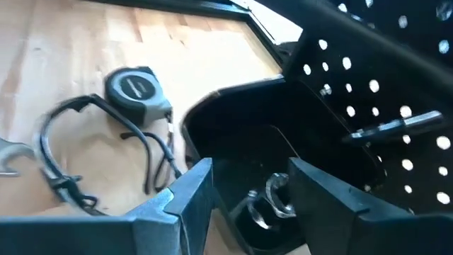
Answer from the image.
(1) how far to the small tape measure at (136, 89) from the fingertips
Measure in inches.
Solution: 6.6 in
